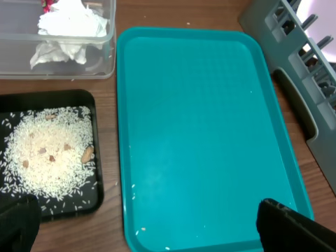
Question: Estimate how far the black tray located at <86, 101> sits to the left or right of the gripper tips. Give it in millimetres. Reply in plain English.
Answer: The arm's lateral step to align the jaws with the black tray located at <86, 101> is 104 mm left.

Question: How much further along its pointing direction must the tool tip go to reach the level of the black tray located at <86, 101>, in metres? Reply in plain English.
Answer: The approach-axis offset between the TCP and the black tray located at <86, 101> is 0.283 m.

